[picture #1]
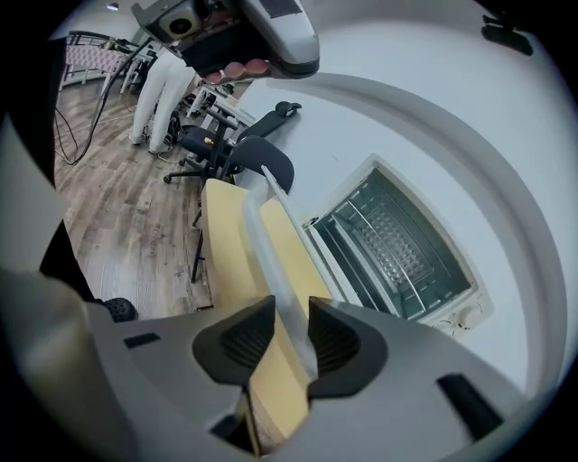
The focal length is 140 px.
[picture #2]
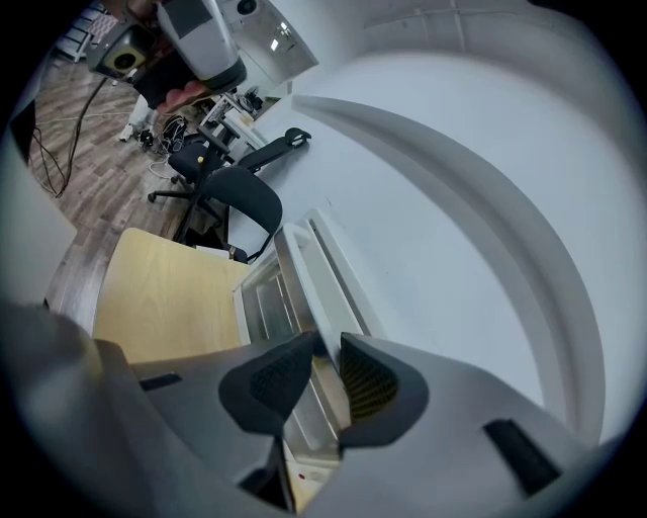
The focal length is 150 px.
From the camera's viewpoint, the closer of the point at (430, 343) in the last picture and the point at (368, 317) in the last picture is the point at (368, 317) in the last picture.
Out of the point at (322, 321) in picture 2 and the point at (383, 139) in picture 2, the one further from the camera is the point at (383, 139) in picture 2.
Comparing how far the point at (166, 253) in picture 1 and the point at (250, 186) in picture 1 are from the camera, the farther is the point at (250, 186) in picture 1.
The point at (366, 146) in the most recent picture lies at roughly 74.3 cm from the camera.
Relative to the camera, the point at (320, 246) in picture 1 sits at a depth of 33.7 cm.
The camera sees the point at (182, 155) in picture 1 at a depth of 123.0 cm.
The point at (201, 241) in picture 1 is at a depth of 62.7 cm.
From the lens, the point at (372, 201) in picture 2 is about 63.3 cm away.
